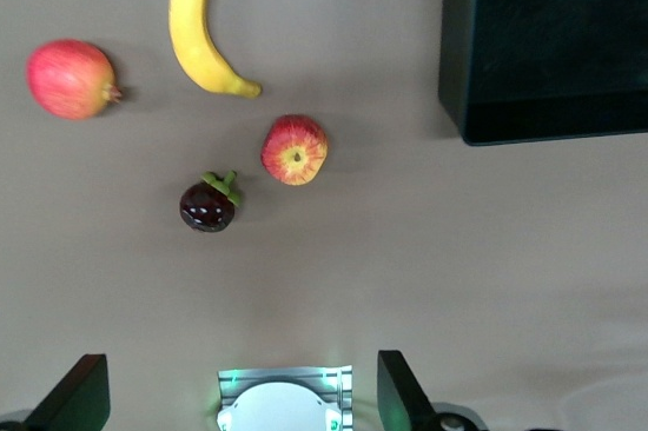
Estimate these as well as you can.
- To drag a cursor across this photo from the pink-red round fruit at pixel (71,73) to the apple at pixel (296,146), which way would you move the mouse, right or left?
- right
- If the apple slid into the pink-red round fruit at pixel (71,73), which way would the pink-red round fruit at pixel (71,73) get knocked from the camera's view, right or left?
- left
